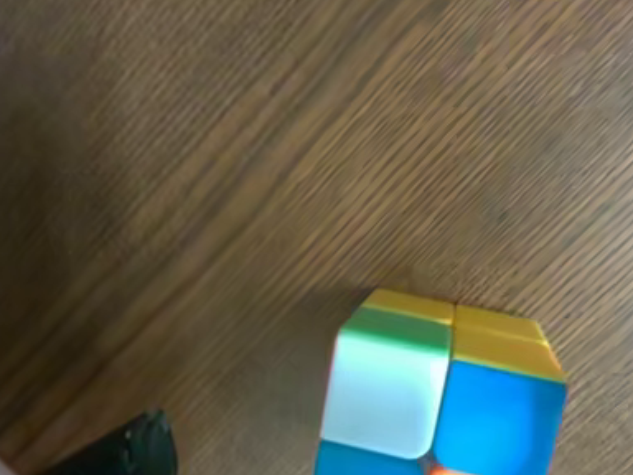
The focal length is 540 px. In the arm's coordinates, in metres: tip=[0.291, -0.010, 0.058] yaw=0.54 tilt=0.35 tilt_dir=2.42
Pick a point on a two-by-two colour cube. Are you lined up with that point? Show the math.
Two-by-two colour cube: pixel (439, 436)
Going straight down, the gripper lands at: (408, 402)
Offset right in the image ≈ 0.006 m
Offset up in the image ≈ -0.007 m
Image right, in the arm's axes = (cos(yaw), sin(yaw)) = (cos(0.54), sin(0.54)) = (0.858, 0.514)
Image up, in the arm's axes = (-sin(yaw), cos(yaw)) = (-0.514, 0.858)
Move = offset right × image right + offset up × image up = 0.006 × (0.858, 0.514) + (-0.007) × (-0.514, 0.858) = (0.009, -0.003) m
Goal = tip + move = (0.291, -0.010) + (0.009, -0.003) = (0.300, -0.013) m
Length of the move = √(0.009² + (-0.003)²) = 0.009 m
Lined up (within 0.02 m)? 0.009 < 0.02, so yes
